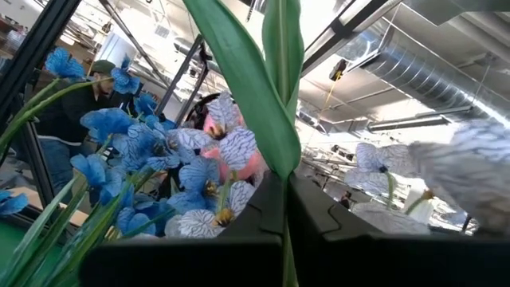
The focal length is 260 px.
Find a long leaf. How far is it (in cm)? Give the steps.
Position in the image: (237, 56)
Opposite edges: (231, 91), (267, 72)
Span in pixels = √((267 − 231)² + (91 − 72)²) = 41 px
Actual span ≈ 1.6 cm
Depth = focal length × actual span / span in pixels = 260 × 1.6 / 41 = 10.1 cm
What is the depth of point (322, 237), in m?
0.061
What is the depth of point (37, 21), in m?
0.525
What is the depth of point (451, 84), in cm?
252.4
